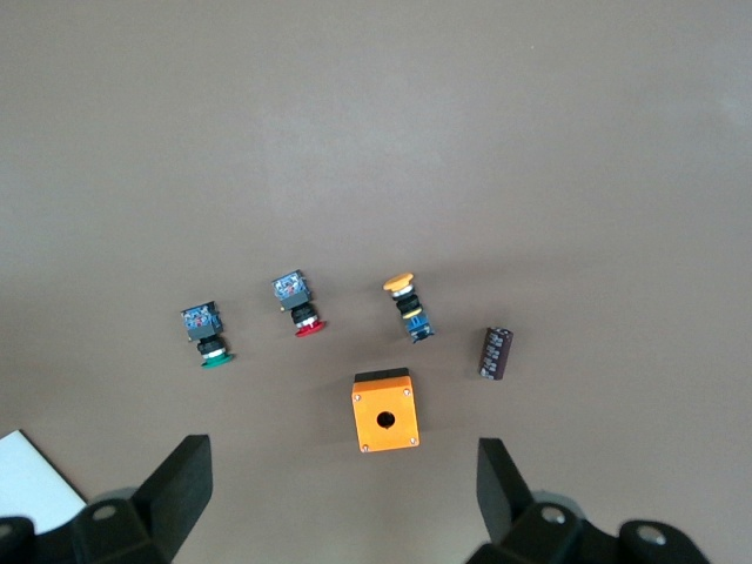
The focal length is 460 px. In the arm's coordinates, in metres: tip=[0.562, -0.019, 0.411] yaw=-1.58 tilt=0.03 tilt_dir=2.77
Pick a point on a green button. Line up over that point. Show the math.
Green button: at (210, 335)
Spot straight below the gripper: (371, 282)
Error right in the image ≈ -0.197 m
Error up in the image ≈ -0.061 m
Image right, in the arm's axes = (cos(yaw), sin(yaw)) = (cos(-1.58), sin(-1.58)) = (-0.009, -1.000)
Image up, in the arm's axes = (-sin(yaw), cos(yaw)) = (1.000, -0.009)
Move = error right × image right + error up × image up = -0.197 × (-0.009, -1.000) + (-0.061) × (1.000, -0.009) = (-0.059, 0.198) m
New position = tip + move = (0.562, -0.019) + (-0.059, 0.198) = (0.503, 0.179) m
Distance to move = √((-0.059)² + 0.198²) = 0.207 m
Lined up before the move (within 0.02 m)? 0.207 ≥ 0.02, so no
